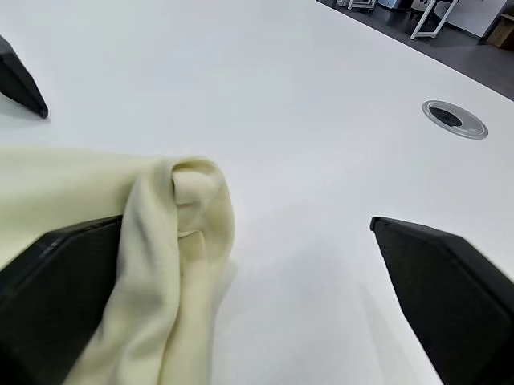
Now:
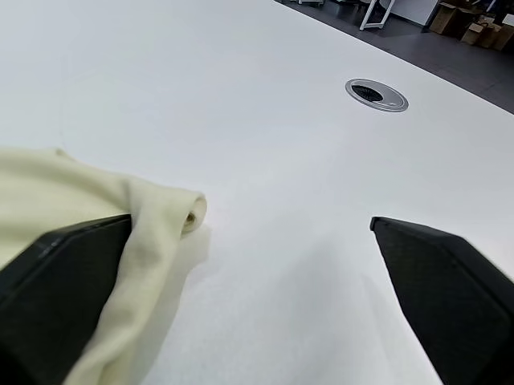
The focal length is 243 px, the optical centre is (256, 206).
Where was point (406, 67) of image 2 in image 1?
[481, 90]
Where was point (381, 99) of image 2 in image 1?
[460, 124]
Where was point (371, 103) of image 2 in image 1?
[450, 128]
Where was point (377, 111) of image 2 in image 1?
[456, 137]
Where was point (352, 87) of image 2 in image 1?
[430, 109]
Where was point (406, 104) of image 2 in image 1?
[486, 131]
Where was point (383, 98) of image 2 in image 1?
[462, 123]
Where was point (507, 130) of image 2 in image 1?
out of view
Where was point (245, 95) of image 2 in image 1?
[326, 113]
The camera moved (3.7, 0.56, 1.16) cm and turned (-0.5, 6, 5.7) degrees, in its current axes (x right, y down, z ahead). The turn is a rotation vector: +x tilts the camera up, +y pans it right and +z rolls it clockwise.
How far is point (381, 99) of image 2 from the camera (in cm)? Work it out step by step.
Same point in image 1: (460, 124)
Lens distortion: small
With the camera's turn undone = (460, 124) rotated by (0.5, -6, -5.7) degrees = (412, 111)
Disparity in x = 412 − 381 = 31 px
Pixels from centre = 412 − 256 = 156 px
Depth = (focal length × move right − pixels from centre × move ahead) / disparity = (243 × 3.7 − 156 × 1.16) / 31 = (899.1 − 180.96) / 31 = 718.14 / 31 = 23.2 cm
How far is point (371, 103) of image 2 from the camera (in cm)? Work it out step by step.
Same point in image 1: (450, 128)
Lens distortion: small
With the camera's turn undone = (450, 128) rotated by (0.5, -6, -5.7) degrees = (404, 115)
Disparity in x = 404 − 371 = 33 px
Pixels from centre = 404 − 256 = 148 px
Depth = (focal length × move right − pixels from centre × move ahead) / disparity = (243 × 3.7 − 148 × 1.16) / 33 = (899.1 − 171.68) / 33 = 727.42 / 33 = 22.0 cm
